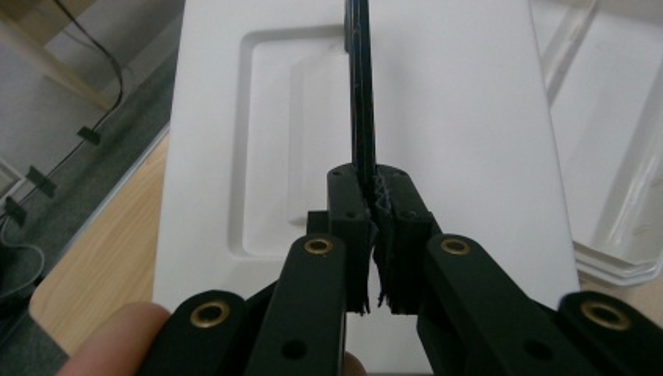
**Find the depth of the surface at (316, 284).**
2.5 in

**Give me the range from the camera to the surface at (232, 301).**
2.5 in

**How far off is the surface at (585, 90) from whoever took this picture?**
15.0 in

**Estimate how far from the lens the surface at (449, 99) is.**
7.0 in

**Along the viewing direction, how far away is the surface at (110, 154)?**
53.6 in

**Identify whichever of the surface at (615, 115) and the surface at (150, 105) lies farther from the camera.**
the surface at (150, 105)

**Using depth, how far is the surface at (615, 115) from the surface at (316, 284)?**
17.2 in

